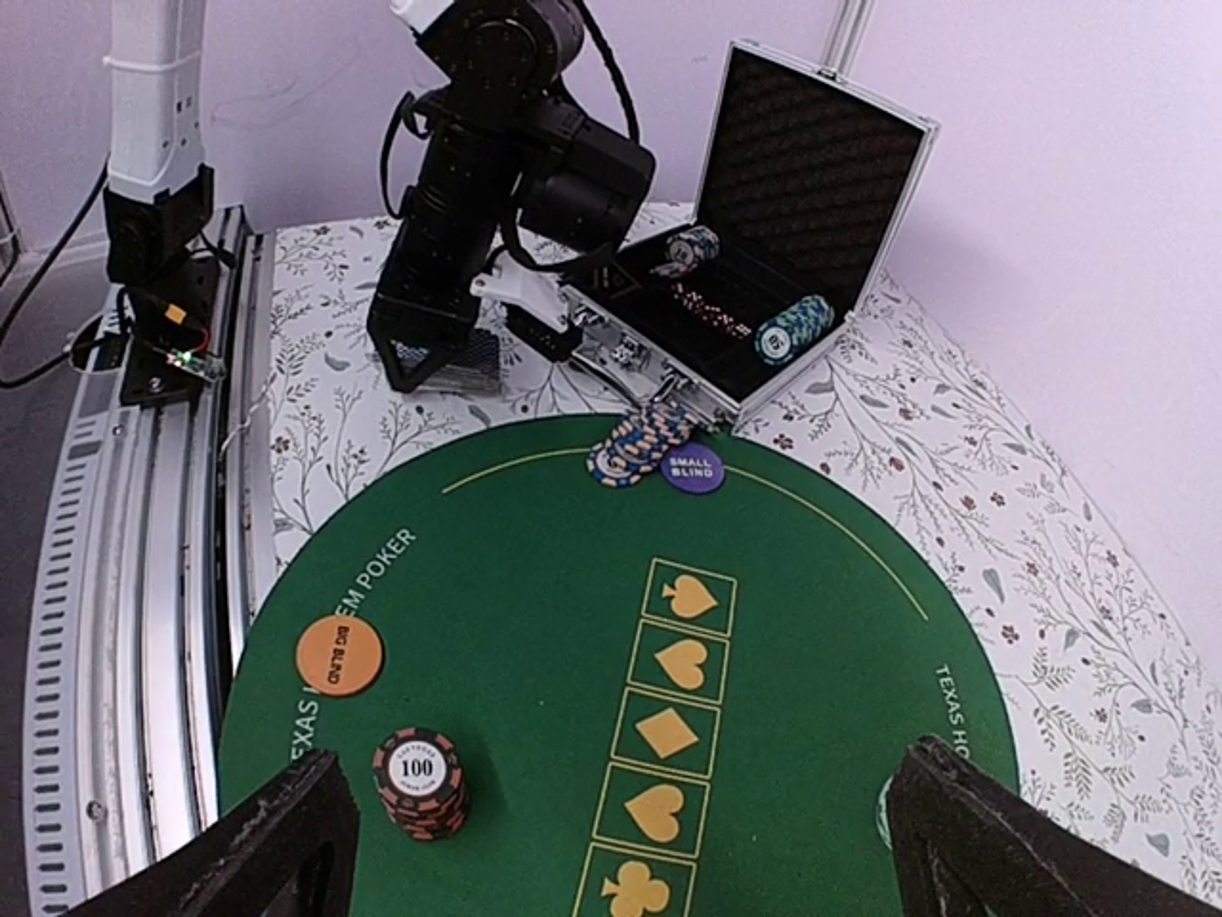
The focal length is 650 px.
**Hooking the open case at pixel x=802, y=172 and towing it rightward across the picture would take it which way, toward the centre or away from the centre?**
away from the centre

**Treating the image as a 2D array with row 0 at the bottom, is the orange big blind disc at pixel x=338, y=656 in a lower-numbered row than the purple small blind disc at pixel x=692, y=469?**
yes

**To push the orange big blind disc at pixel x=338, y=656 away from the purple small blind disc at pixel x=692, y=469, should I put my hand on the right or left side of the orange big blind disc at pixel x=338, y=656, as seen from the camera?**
right

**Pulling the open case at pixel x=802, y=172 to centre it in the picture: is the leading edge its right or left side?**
left

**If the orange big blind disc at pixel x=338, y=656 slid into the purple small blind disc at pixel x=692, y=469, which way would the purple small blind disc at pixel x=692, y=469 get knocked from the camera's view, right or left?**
right

